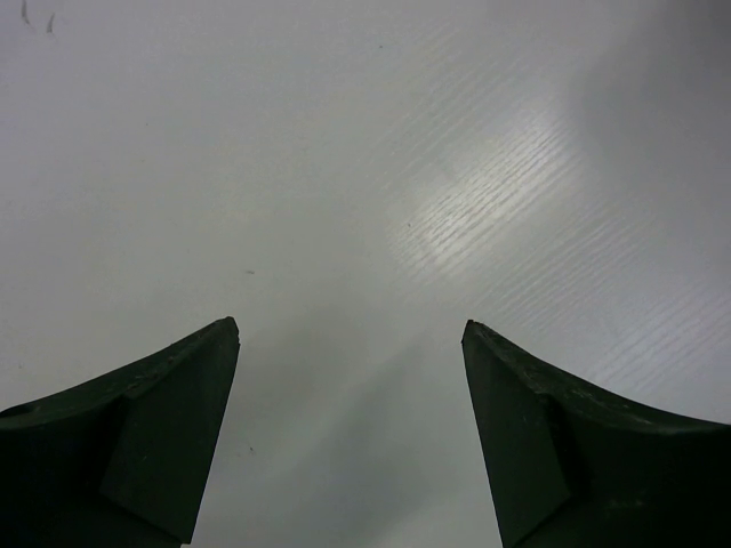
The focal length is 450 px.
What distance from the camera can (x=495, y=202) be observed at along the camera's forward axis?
0.23m

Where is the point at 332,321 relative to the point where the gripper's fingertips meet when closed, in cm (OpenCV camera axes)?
(-1.3, 0.6, 8.6)

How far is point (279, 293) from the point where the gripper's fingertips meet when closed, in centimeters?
9.7

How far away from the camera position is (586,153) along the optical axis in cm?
23.4

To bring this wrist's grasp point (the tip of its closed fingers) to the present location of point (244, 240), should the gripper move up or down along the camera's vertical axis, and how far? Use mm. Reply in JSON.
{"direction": "up", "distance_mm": 37}

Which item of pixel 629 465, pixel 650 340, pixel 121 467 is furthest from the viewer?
pixel 650 340

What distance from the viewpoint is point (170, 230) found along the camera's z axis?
0.24m

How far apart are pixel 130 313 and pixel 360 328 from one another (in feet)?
0.41

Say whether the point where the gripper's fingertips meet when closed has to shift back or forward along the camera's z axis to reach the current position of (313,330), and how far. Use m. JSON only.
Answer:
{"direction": "forward", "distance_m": 0.086}

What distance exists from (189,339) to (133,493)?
1.75 inches

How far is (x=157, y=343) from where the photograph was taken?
0.779 ft

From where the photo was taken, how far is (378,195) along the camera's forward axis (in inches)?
9.34

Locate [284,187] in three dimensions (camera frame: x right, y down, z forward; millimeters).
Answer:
(-45, -46, 239)

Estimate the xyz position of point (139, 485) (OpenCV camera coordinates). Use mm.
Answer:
(-46, 42, 88)

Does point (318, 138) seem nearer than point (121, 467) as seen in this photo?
No

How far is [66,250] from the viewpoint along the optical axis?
9.51 inches

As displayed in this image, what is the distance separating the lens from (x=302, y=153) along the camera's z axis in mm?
240

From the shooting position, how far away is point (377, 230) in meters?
0.24

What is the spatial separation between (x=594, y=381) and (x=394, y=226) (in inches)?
5.14

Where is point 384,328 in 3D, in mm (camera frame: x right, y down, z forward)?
(8, 28, 234)

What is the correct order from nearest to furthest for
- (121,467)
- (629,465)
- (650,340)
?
(629,465) → (121,467) → (650,340)

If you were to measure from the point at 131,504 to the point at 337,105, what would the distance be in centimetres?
20.8

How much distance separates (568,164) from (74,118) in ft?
0.88

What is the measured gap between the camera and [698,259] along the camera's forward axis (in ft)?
0.75

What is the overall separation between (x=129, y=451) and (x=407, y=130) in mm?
200

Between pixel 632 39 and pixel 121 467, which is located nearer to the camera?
pixel 121 467
